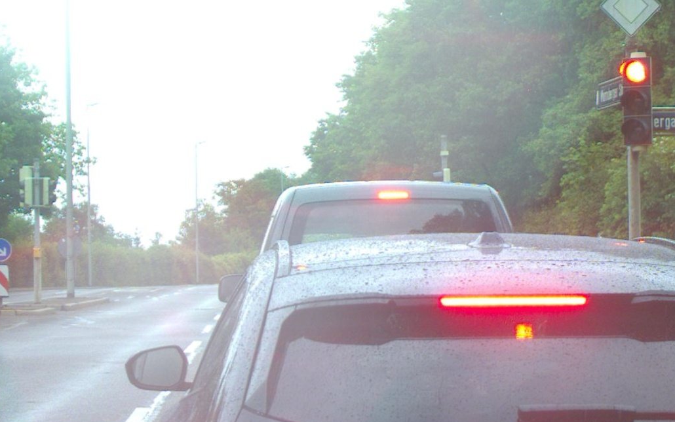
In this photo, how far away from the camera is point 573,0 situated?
63104mm

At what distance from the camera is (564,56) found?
218 ft

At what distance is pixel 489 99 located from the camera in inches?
2579

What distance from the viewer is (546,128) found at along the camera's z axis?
66.5 m

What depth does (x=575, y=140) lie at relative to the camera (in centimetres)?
5877

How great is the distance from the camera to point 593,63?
64.9m

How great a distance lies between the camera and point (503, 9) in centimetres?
6679

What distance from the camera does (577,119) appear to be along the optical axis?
60.5 metres

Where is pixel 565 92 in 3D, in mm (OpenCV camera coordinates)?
(6862, -3541, 67780)

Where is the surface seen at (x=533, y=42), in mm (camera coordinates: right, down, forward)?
(5749, -4882, 65823)

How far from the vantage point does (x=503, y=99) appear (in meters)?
65.7

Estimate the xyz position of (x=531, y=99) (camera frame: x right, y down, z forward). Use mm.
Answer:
(5656, -3204, 65325)
